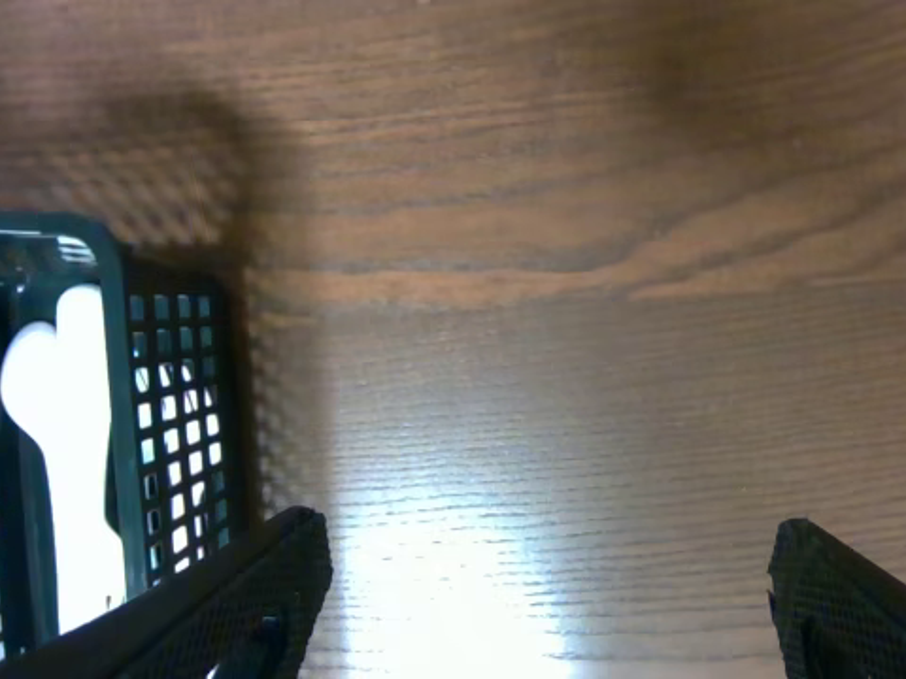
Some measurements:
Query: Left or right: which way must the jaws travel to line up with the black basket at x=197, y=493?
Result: left
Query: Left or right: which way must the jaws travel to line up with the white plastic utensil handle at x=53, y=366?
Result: left
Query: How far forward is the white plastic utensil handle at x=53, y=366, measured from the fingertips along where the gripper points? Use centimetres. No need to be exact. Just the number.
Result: 16
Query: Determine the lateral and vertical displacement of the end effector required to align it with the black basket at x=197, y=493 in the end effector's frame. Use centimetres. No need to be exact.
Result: left by 13 and down by 8
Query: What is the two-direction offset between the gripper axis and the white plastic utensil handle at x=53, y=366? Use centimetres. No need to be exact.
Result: left by 22 and down by 5
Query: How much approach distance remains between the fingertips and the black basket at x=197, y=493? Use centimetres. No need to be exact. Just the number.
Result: 12
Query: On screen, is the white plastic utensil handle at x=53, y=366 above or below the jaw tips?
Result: above
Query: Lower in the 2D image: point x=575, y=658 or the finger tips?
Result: point x=575, y=658
